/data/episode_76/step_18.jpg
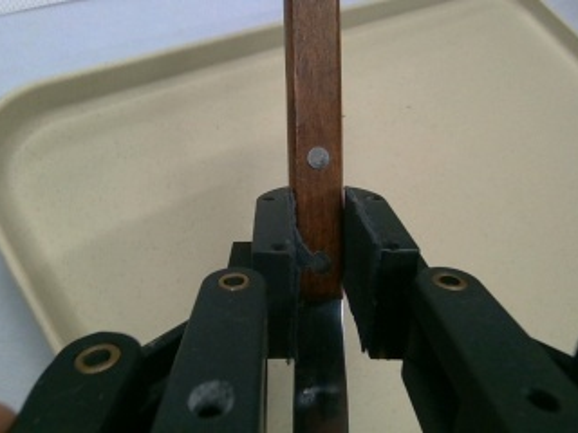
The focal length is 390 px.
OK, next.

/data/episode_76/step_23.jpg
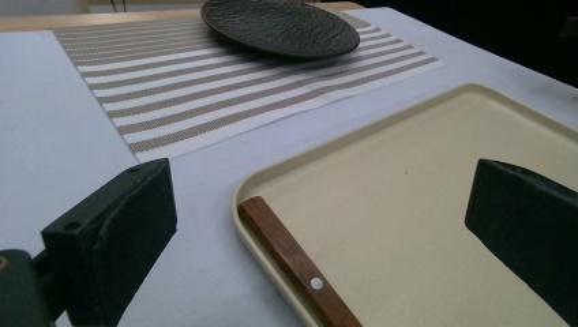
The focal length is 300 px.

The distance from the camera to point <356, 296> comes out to 16 centimeters.
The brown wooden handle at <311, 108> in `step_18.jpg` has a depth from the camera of 9 centimeters.
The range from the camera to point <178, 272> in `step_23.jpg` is 15 centimeters.
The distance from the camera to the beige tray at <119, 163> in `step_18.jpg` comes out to 14 centimeters.
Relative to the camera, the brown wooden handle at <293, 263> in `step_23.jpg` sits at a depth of 15 centimeters.
